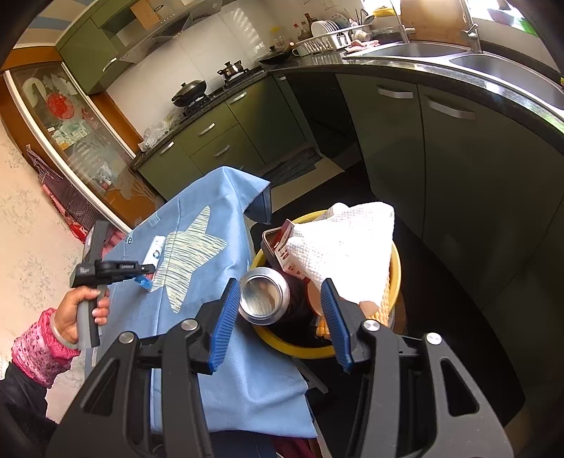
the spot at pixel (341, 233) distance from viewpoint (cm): 23.0
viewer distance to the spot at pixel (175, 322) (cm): 29.3
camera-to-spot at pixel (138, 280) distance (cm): 35.6
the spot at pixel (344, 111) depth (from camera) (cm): 78.9
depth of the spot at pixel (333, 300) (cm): 9.9
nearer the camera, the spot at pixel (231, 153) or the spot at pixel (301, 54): spot at pixel (301, 54)
